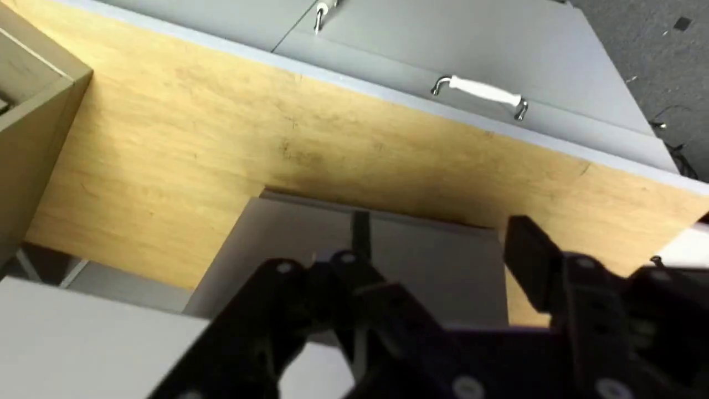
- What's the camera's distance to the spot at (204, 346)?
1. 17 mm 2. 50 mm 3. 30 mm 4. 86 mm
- 4. 86 mm
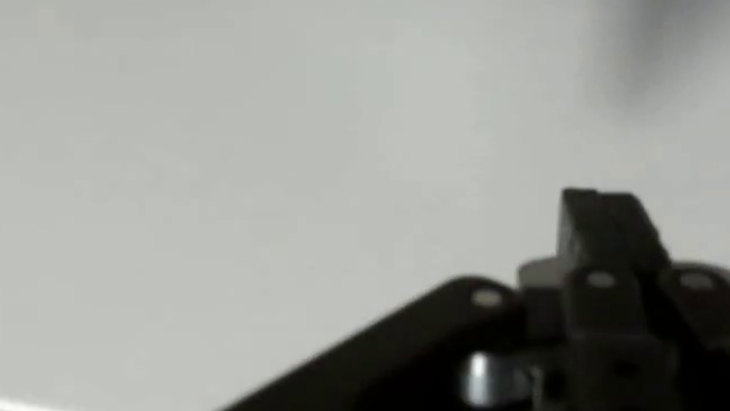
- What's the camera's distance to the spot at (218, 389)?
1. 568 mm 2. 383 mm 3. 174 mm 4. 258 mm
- 4. 258 mm
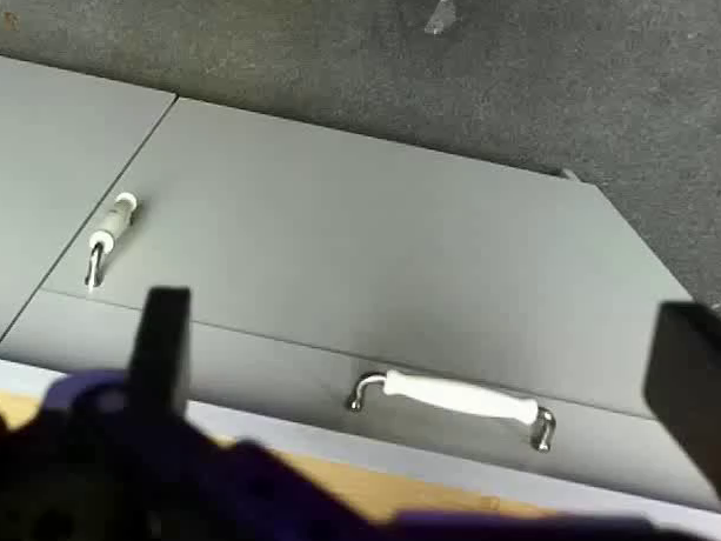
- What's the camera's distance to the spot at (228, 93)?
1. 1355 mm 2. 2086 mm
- 1. 1355 mm
